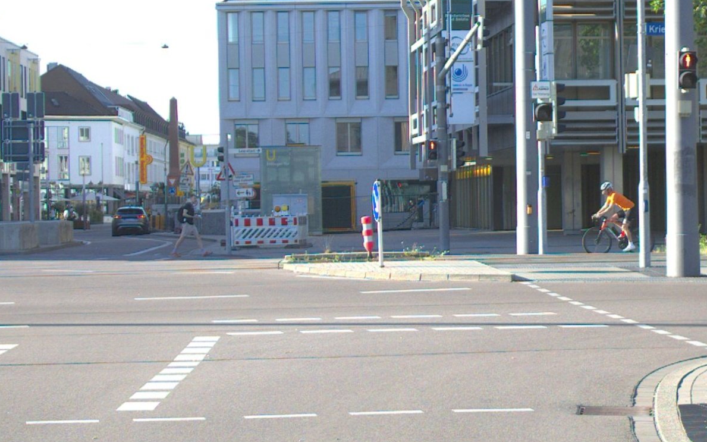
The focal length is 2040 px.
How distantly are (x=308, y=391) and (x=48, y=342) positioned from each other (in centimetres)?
549

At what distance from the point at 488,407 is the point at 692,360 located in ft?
14.2

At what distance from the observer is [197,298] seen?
1030 inches

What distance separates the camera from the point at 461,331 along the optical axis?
818 inches

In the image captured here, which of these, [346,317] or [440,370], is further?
[346,317]

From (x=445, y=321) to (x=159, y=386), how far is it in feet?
23.2

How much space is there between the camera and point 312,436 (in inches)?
484

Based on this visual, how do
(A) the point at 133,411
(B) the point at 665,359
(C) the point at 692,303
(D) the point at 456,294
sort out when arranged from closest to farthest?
(A) the point at 133,411 < (B) the point at 665,359 < (C) the point at 692,303 < (D) the point at 456,294

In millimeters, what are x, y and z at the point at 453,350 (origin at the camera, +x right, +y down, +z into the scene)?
(914, 1172, 18563)

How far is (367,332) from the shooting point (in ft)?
67.1

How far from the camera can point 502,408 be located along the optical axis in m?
13.7

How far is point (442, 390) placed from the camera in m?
14.9

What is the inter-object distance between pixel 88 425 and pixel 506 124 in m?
54.5

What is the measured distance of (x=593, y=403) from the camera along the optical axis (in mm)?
13980

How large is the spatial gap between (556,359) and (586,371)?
126cm

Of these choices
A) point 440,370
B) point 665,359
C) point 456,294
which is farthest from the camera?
point 456,294

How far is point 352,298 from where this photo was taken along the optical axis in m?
25.7

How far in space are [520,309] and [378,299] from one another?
7.88ft

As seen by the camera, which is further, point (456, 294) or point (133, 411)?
point (456, 294)

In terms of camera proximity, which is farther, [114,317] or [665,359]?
[114,317]

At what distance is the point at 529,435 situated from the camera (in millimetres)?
12329

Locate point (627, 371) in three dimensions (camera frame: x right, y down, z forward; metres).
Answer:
(2.19, 1.20, 16.27)

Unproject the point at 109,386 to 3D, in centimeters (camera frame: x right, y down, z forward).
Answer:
(-184, 124, 1547)
